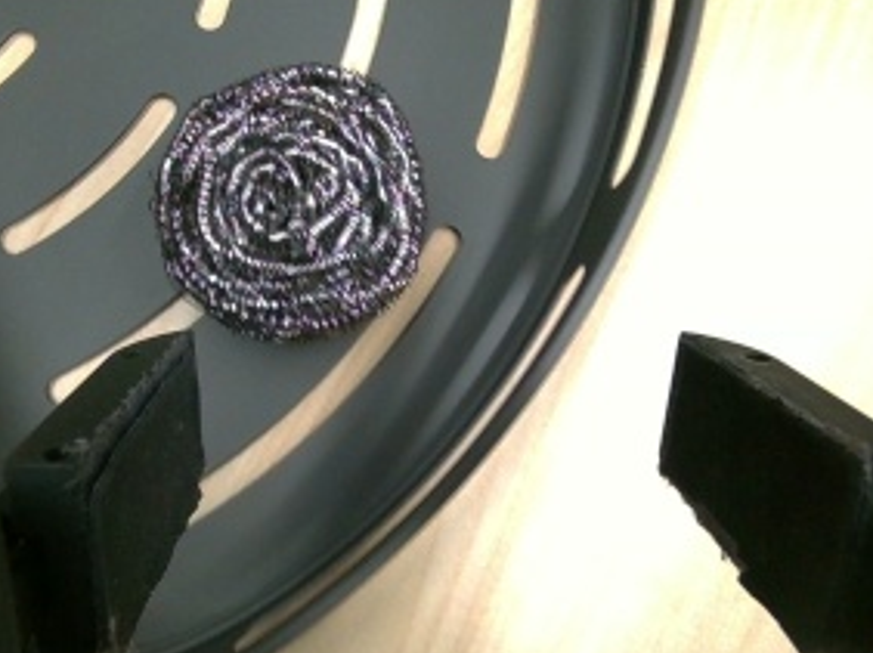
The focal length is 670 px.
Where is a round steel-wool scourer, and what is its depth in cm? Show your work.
Pixel: (289, 196)
Opposite edges: (262, 76), (319, 335)
Apparent size = √((319 - 262)² + (335 - 76)²) = 265 px
Physical size ≈ 5.4 cm
Distance = focal length · physical size / apparent size = 670 · 5.4 / 265 = 13.7 cm
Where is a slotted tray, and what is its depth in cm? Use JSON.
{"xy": [7, 317], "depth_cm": 16.9}
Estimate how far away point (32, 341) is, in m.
0.169
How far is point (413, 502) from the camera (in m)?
0.162
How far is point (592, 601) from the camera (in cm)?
16.6
